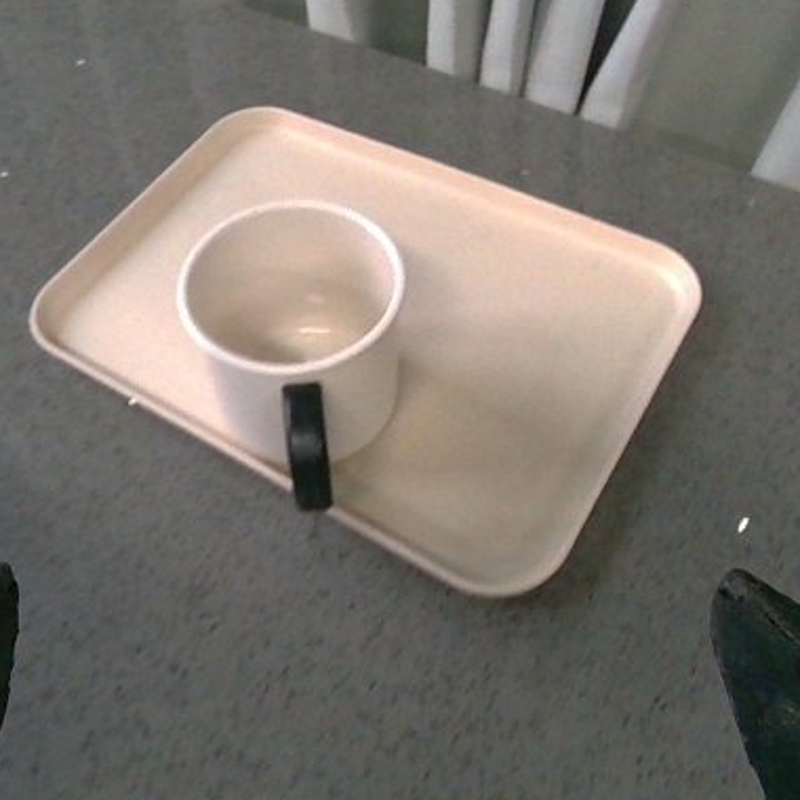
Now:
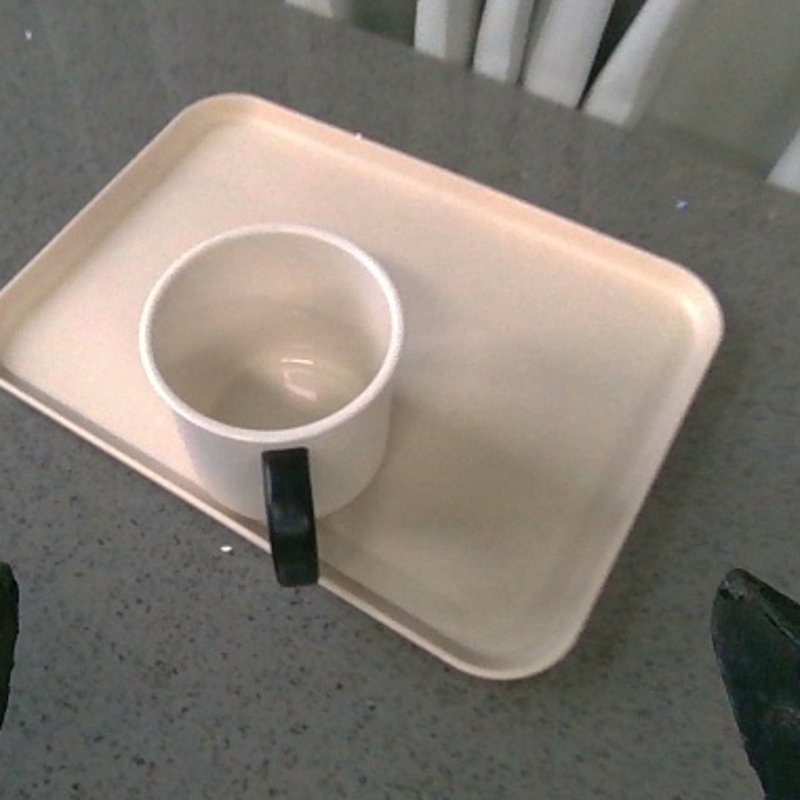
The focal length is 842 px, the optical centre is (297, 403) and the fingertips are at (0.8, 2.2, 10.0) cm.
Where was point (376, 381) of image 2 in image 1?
[383, 321]
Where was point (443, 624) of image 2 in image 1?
[445, 551]
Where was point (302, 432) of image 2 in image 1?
[316, 365]
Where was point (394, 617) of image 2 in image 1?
[401, 544]
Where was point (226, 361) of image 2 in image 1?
[253, 325]
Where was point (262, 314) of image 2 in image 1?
[285, 284]
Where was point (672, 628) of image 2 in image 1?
[653, 556]
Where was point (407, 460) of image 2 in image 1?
[414, 414]
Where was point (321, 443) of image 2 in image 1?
[333, 379]
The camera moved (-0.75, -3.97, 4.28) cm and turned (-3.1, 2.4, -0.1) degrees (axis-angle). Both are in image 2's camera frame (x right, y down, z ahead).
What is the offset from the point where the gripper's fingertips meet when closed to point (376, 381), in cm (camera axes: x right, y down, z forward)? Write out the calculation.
Same point in image 1: (383, 321)
Lens distortion: small
With the camera's turn undone = (383, 321) rotated by (3.1, -2.4, 0.1) degrees = (348, 275)
Parallax in y = 275 − 381 = -106 px
Pixels from centre = 275 − 403 = -128 px
Depth = (focal length × move down − pixels from centre × move ahead) ÷ parallax = (842 × (-3.97) − (-128) × 4.28) ÷ (-106) = (-3342.74 − (-547.84)) ÷ (-106) = -2794.9 ÷ (-106) = 26.4 cm
Right of the camera = (x − centre x) × depth ÷ focal length = (376 − 297) × 26.4 ÷ 842 = 2.5 cm
Down from the camera = (y − centre y) × depth ÷ focal length = (381 − 403) × 26.4 ÷ 842 = -0.7 cm
From the fingertips = (right, down, depth) − fingertips = (2.5, -0.7, 26.4) − (0.8, 2.2, 10.0) = (1.7, -2.9, 16.4) cm
Between the fingers? no
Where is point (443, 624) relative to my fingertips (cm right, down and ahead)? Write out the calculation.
Same point in image 1: (445, 551)
Lens distortion: small
With the camera's turn undone = (445, 551) rotated by (3.1, -2.4, 0.1) degrees = (408, 504)
Parallax in y = 504 − 624 = -120 px
Pixels from centre = 504 − 403 = 101 px
Depth = (focal length × move down − pixels from centre × move ahead) ÷ parallax = (842 × (-3.97) − 101 × 4.28) ÷ (-120) = (-3342.74 − 432.28) ÷ (-120) = -3775.02 ÷ (-120) = 31.5 cm
Right of the camera = (x − centre x) × depth ÷ focal length = (443 − 297) × 31.5 ÷ 842 = 5.5 cm
Down from the camera = (y − centre y) × depth ÷ focal length = (624 − 403) × 31.5 ÷ 842 = 8.3 cm
From the fingertips = (right, down, depth) − fingertips = (5.5, 8.3, 31.5) − (0.8, 2.2, 10.0) = (4.7, 6.1, 21.5) cm
Between the fingers? no
